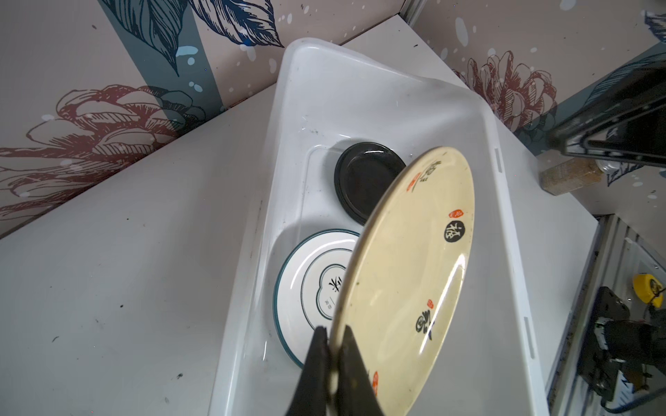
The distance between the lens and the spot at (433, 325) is 18 cm.
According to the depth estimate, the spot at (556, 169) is 53 cm from the camera.
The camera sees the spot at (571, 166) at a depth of 50 cm.
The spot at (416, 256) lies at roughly 15 cm from the camera.
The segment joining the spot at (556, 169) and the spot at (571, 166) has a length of 3 cm.
